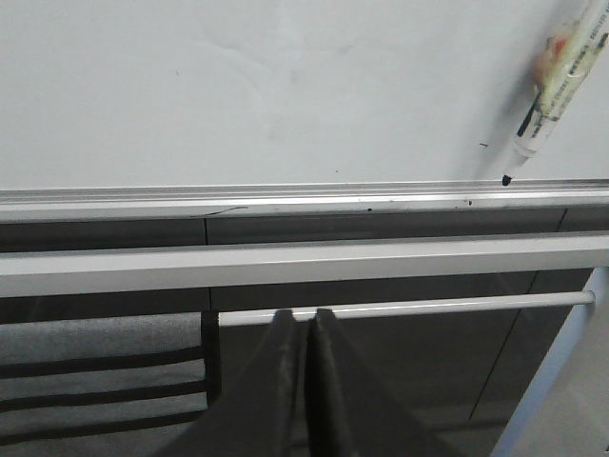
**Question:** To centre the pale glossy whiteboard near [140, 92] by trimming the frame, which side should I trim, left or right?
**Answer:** Right.

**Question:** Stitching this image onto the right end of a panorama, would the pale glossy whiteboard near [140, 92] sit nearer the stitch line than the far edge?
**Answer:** Yes.

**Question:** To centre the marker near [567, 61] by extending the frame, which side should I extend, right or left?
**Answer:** Right.

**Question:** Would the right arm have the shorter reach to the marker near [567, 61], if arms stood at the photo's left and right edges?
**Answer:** Yes.

